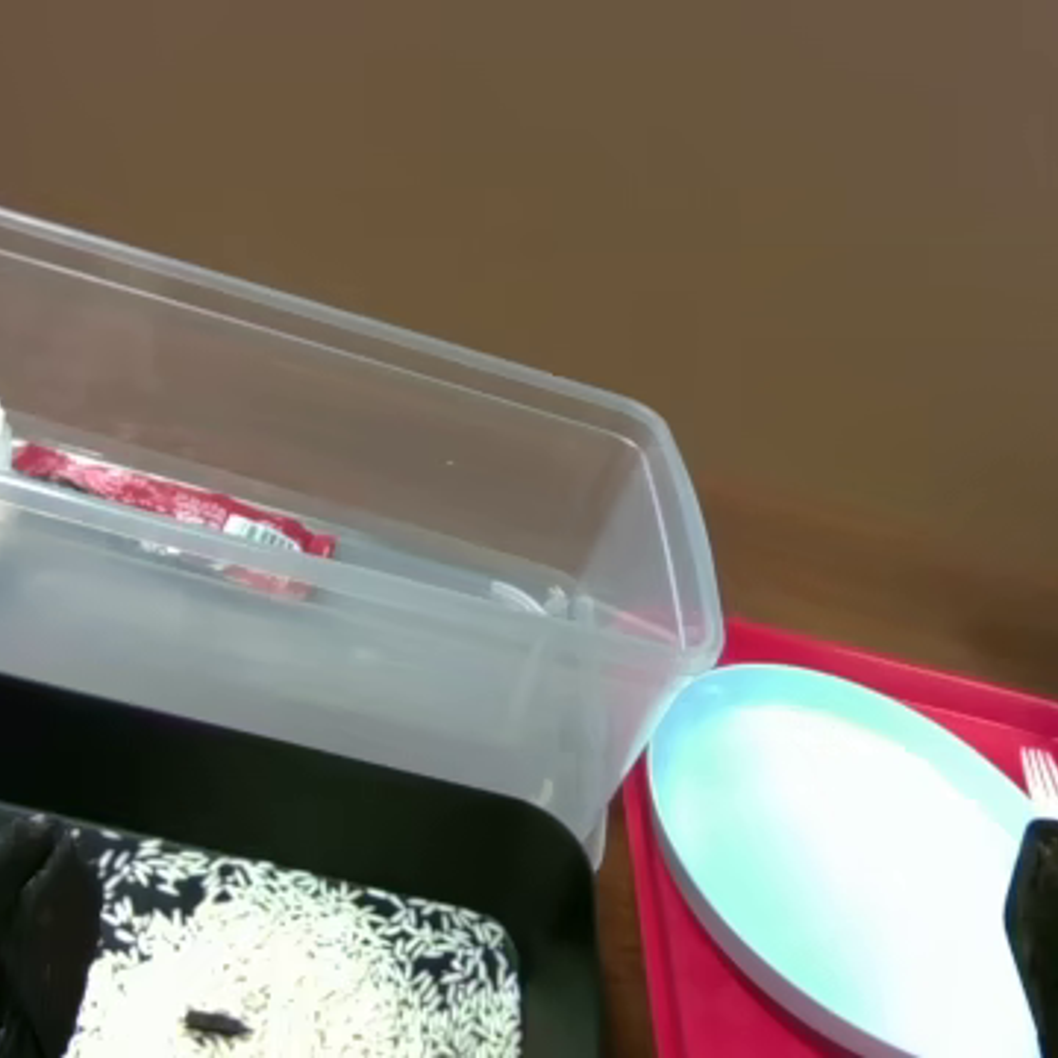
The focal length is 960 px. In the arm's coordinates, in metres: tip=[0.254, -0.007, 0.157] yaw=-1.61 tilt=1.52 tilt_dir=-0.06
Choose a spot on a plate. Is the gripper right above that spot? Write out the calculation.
Plate: pixel (844, 853)
Where the gripper would land: below the image
Offset right in the image: about 0.173 m
Offset up in the image: about 0.189 m
Image right, in the arm's axes = (cos(yaw), sin(yaw)) = (cos(-1.61), sin(-1.61)) = (-0.039, -0.999)
Image up, in the arm's axes = (-sin(yaw), cos(yaw)) = (0.999, -0.039)
Move = offset right * image right + offset up * image up = 0.173 * (-0.039, -0.999) + 0.189 * (0.999, -0.039) = (0.182, -0.180) m
New position = tip + move = (0.254, -0.007) + (0.182, -0.180) = (0.436, -0.187) m
Distance to move = sqrt(0.182^2 + (-0.180)^2) = 0.256 m
Lined up (within 0.02 m)? 0.256 >= 0.02, so no
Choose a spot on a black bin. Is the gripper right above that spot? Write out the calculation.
Black bin: pixel (201, 759)
Where the gripper would land: below the image
Offset right in the image: about -0.058 m
Offset up in the image: about 0.135 m
Image right, in the arm's axes = (cos(yaw), sin(yaw)) = (cos(-1.61), sin(-1.61)) = (-0.039, -0.999)
Image up, in the arm's axes = (-sin(yaw), cos(yaw)) = (0.999, -0.039)
Move = offset right * image right + offset up * image up = -0.058 * (-0.039, -0.999) + 0.135 * (0.999, -0.039) = (0.137, 0.053) m
New position = tip + move = (0.254, -0.007) + (0.137, 0.053) = (0.391, 0.046) m
Distance to move = sqrt(0.137^2 + 0.053^2) = 0.147 m
Lined up (within 0.02 m)? 0.147 >= 0.02, so no
